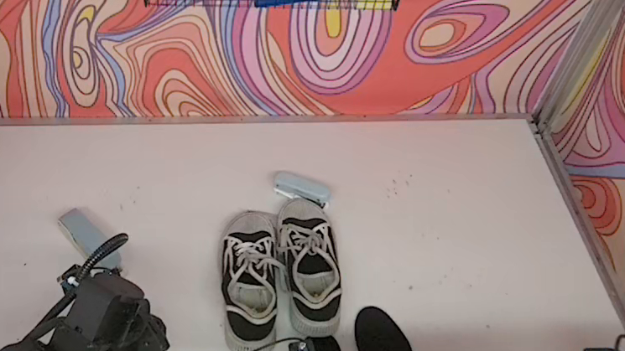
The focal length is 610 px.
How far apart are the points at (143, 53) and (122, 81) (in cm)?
7.9
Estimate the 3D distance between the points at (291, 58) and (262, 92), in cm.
9.4
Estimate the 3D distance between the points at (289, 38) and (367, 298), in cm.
48.6
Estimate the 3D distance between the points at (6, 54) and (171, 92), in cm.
31.6
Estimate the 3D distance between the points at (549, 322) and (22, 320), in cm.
81.0
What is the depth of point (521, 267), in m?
1.007
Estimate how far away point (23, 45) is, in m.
1.131
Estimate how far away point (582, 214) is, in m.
1.136
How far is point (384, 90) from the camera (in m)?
1.220
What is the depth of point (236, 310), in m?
0.893
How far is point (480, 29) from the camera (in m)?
1.119
